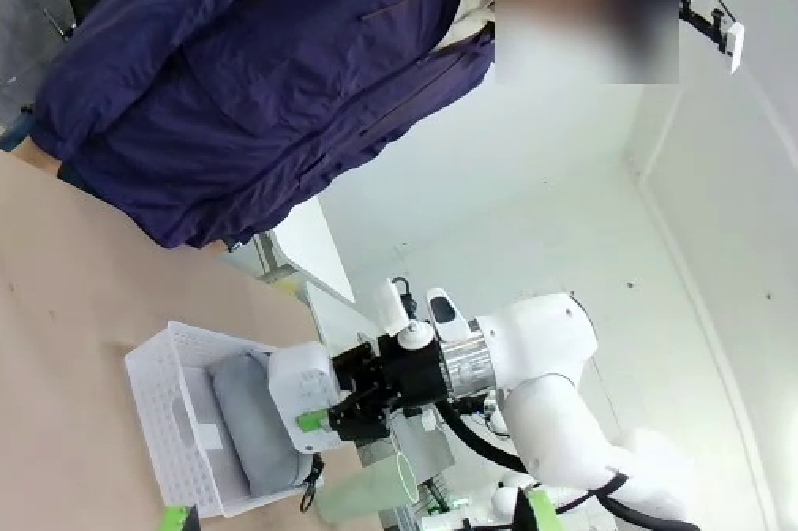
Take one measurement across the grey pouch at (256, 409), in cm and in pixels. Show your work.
Real size ≈ 18.1 cm
Opposite edges: (237, 355), (286, 489)
Size in the image = √((286 − 237)² + (489 − 355)²) = 143 px
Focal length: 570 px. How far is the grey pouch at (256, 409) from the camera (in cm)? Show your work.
Depth = focal length × real size ÷ size in the image = 570 × 18.1 ÷ 143 = 72.1 cm
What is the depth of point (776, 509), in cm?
241.8
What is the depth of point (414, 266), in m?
3.650
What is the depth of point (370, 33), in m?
0.597
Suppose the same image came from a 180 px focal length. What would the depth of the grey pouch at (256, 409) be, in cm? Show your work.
Depth = focal length × real size ÷ size in the image = 180 × 18.1 ÷ 143 = 22.8 cm
